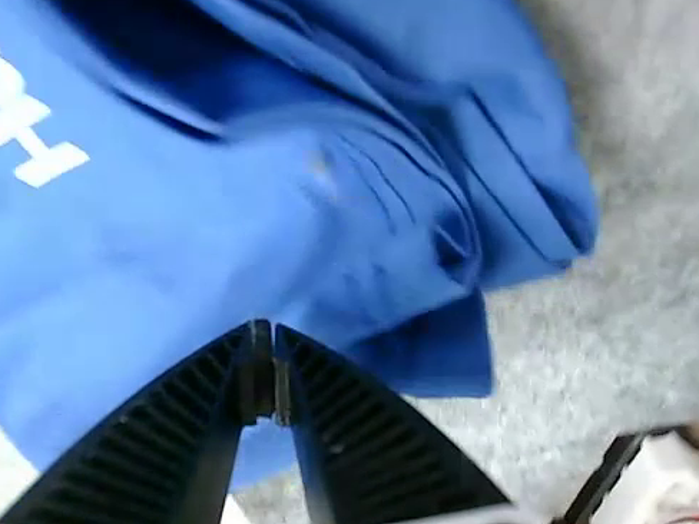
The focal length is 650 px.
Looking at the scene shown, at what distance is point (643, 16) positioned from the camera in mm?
164

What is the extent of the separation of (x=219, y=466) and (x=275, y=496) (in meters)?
0.167

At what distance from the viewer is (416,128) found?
142 mm

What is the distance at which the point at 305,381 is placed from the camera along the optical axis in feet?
0.354

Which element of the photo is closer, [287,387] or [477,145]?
[287,387]

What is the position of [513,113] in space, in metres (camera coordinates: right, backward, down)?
(0.037, -0.148, -0.033)

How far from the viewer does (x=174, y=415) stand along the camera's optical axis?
9.9 centimetres

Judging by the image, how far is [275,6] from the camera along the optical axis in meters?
0.129

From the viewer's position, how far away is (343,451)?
0.305ft

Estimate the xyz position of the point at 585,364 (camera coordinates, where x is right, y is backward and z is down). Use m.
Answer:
(0.079, -0.229, 0.034)

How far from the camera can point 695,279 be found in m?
0.210

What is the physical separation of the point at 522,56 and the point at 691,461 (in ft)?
0.532

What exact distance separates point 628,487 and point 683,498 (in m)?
0.017

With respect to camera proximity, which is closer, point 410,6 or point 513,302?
point 410,6

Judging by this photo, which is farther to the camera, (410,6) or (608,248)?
(608,248)

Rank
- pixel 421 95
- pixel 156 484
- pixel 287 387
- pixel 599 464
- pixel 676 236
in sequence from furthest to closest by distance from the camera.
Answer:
pixel 599 464, pixel 676 236, pixel 421 95, pixel 287 387, pixel 156 484

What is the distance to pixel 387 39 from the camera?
137mm

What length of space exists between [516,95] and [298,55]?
50mm

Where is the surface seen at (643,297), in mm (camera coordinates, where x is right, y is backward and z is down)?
(92, -214, 11)

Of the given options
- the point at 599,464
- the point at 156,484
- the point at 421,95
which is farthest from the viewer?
the point at 599,464

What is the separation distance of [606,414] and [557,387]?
23mm

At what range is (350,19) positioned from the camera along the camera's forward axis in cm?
13.4
